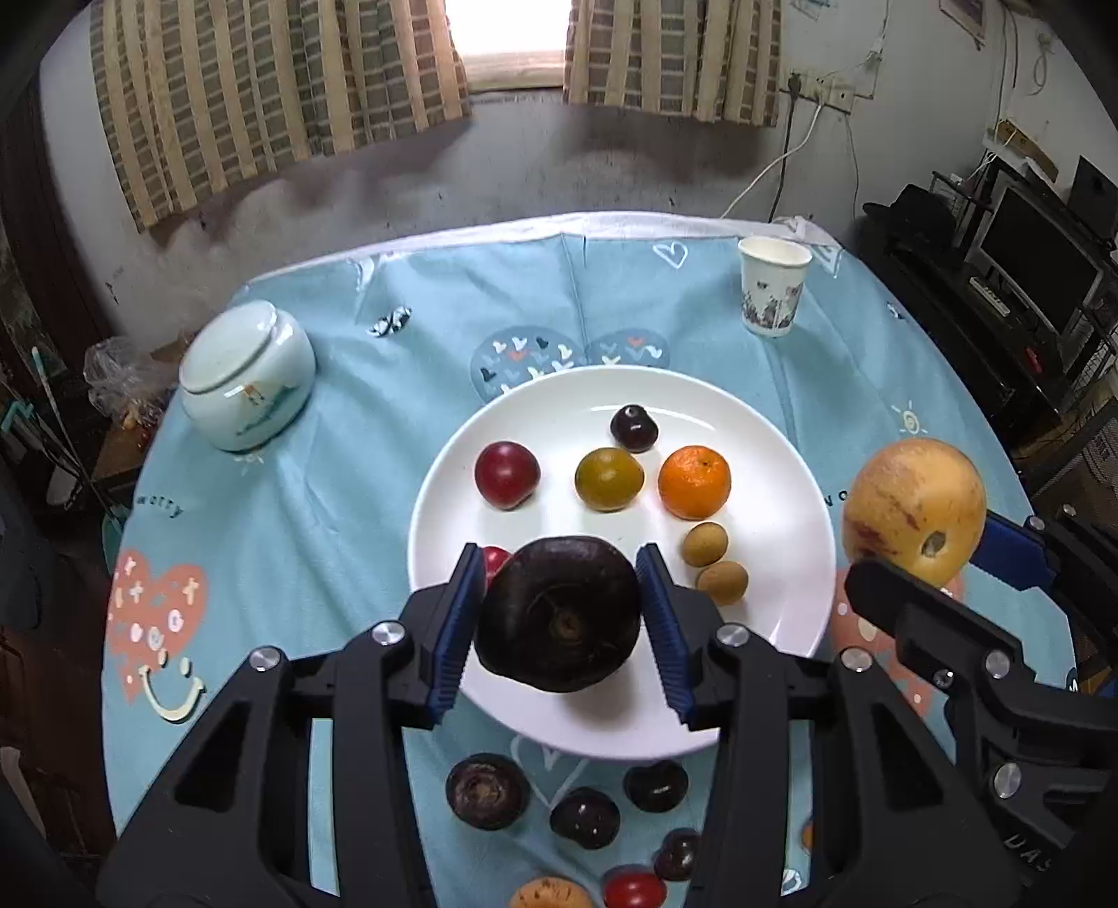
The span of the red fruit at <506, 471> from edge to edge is 0.039 m.
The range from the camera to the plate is 0.255 m.
